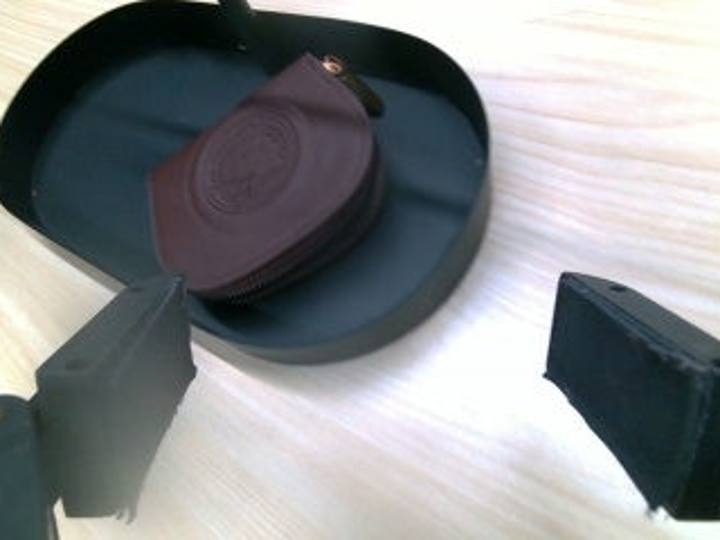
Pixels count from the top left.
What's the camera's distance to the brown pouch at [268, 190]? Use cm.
19.9 cm or so.
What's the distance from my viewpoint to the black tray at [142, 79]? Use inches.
About 12.3 in.
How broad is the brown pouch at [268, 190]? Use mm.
100 mm wide.
